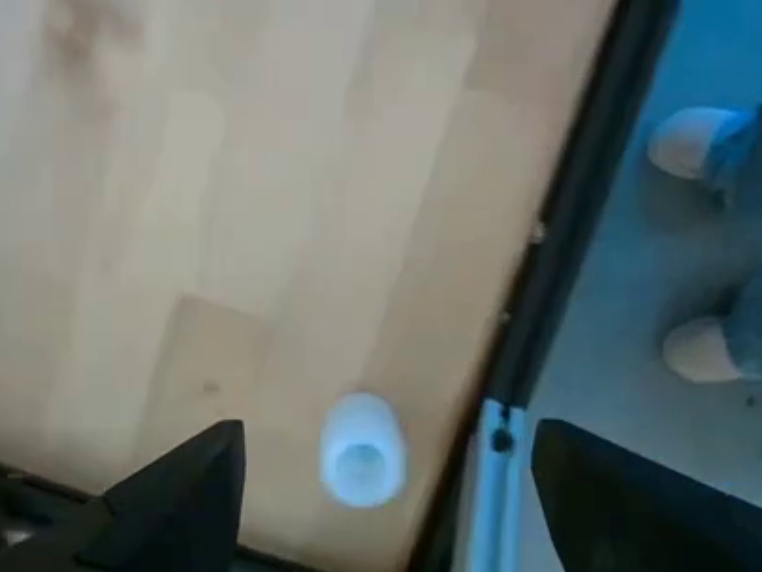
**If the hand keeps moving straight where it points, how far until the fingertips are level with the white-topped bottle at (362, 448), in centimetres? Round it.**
11 cm

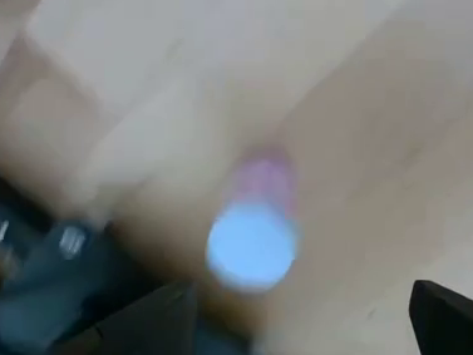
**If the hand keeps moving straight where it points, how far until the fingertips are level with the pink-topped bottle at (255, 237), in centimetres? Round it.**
2 cm

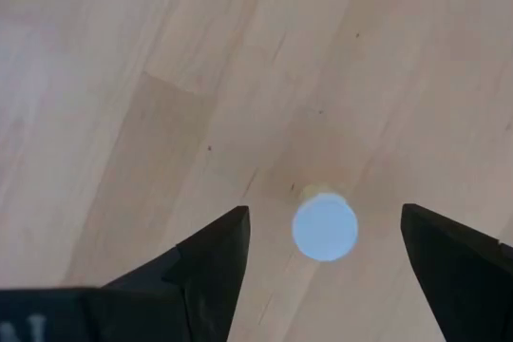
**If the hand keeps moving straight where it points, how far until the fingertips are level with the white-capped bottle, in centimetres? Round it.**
1 cm

